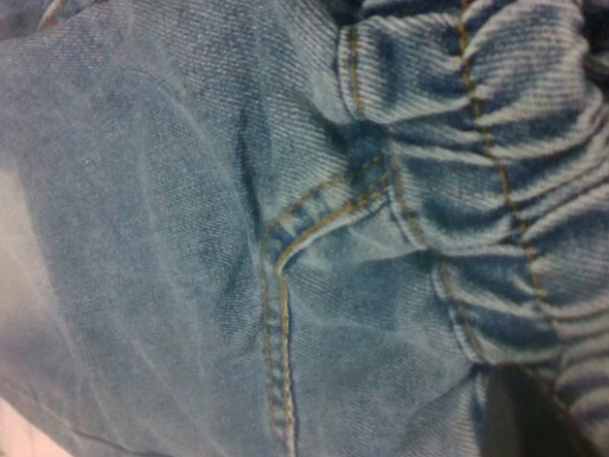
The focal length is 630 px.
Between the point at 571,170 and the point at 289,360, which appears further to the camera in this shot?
the point at 289,360

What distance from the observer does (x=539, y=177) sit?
0.10 meters

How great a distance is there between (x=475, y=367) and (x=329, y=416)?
54 mm

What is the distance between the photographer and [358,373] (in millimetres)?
153

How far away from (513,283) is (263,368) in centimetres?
9.5

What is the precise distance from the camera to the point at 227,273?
179 millimetres

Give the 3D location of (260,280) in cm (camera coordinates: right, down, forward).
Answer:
(-1.2, 1.4, 17.0)

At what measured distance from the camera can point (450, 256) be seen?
118 millimetres

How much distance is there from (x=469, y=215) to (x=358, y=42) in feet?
0.12

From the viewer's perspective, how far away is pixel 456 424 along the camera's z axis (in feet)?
0.43

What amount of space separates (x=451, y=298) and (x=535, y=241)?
2.2cm

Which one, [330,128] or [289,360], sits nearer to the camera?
[330,128]

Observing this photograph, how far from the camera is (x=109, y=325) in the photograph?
247mm

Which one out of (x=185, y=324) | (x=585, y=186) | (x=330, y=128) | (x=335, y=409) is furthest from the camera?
(x=185, y=324)

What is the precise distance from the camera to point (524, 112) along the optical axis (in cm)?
9.8

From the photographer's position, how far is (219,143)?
0.485ft

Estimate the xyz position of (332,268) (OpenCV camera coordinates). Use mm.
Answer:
(6, 9, 143)

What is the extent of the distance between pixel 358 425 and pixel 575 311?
0.07m

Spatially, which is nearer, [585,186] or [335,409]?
[585,186]

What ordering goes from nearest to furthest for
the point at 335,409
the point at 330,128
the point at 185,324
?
the point at 330,128, the point at 335,409, the point at 185,324

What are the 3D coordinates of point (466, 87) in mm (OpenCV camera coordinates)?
(26, -23, 103)

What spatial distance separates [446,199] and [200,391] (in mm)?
127

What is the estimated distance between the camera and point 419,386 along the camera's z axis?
0.452 feet
